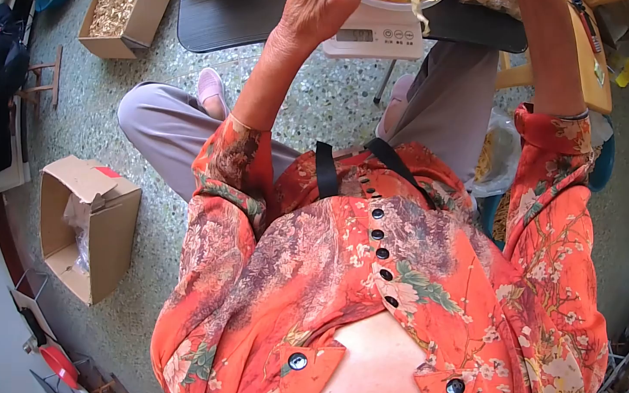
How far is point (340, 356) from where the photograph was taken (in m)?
0.14

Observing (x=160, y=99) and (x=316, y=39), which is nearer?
(x=316, y=39)

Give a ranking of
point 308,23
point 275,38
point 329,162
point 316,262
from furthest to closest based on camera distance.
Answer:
point 329,162 > point 316,262 > point 275,38 > point 308,23

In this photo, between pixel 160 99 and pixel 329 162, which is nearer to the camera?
pixel 160 99

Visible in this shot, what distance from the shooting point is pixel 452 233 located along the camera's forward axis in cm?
25.2

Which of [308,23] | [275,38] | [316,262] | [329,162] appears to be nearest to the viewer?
[308,23]

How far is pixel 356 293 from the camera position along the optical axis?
201 mm

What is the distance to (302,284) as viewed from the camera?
0.24 metres

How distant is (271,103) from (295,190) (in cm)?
18.1

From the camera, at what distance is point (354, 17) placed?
0.29 meters

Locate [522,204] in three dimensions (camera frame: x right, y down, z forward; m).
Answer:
(0.242, 0.012, 0.240)

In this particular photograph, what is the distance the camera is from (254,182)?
0.33 metres

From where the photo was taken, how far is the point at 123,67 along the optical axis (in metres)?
0.81

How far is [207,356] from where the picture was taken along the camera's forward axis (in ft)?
0.50

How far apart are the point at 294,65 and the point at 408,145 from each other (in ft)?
0.91

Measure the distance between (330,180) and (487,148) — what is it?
0.70 meters

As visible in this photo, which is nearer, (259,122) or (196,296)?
(196,296)

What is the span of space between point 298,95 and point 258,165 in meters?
0.58

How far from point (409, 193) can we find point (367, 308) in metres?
0.22

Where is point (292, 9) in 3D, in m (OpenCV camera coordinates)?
(-0.022, -0.164, 0.191)

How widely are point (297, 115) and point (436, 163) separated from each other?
1.749 feet

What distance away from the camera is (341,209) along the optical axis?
293 millimetres

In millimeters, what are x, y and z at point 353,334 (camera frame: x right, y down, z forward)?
(25, 94, 162)
